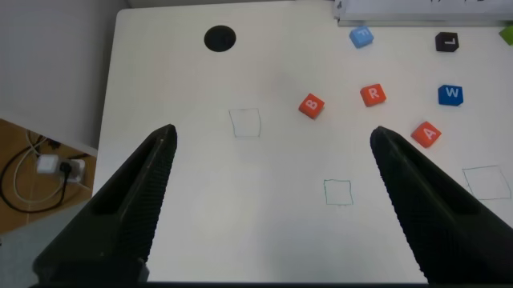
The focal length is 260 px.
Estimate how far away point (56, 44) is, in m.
0.370
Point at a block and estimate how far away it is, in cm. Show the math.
Pixel: (426, 134)
Edge pixels: (418, 142), (434, 126)
Size in the image = √((434 − 418)² + (142 − 126)²) = 23 px
Real size ≈ 3.4 cm
Depth = focal length × real size / size in the image = 260 × 3.4 / 23 = 38.4 cm
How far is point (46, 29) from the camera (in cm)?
35.2
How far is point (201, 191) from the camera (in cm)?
39.5
